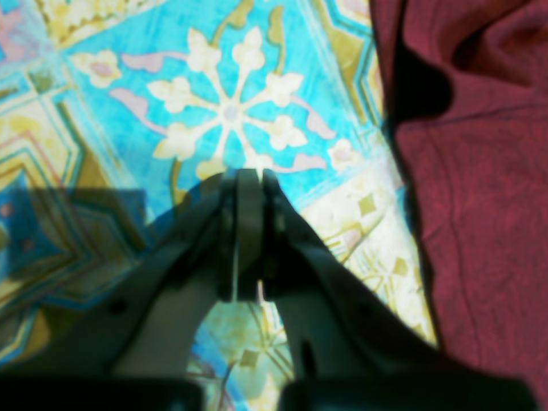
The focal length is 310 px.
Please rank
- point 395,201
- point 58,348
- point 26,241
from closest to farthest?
1. point 58,348
2. point 26,241
3. point 395,201

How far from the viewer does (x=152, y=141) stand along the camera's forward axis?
4.30 inches

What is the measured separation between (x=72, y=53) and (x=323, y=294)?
112 millimetres

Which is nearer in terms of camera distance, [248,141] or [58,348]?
[58,348]

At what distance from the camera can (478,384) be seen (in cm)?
4.2

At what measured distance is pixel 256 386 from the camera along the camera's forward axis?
125mm

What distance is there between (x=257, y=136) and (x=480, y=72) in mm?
104

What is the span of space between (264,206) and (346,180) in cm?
4.8

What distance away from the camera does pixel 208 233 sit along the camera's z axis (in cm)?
8.7

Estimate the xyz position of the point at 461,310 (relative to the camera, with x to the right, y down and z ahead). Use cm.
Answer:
(8.5, 4.8, 14.7)

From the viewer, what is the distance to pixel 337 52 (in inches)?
4.97

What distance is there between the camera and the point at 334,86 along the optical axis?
127 mm

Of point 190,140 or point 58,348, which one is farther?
point 190,140

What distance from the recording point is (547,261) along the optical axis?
0.16 meters

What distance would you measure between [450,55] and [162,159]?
0.13 m

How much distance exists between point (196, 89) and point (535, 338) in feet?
0.64

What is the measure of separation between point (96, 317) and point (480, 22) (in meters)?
0.18

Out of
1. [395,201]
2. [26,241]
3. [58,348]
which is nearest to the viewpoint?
[58,348]

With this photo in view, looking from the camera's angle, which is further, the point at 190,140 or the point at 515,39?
the point at 515,39

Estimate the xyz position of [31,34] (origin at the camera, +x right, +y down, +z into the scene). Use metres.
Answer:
(-0.081, -0.057, 0.097)

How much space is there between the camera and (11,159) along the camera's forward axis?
9.7 centimetres

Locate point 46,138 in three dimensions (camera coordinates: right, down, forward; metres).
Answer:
(-0.078, -0.023, 0.100)

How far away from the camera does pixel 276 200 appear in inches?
3.80
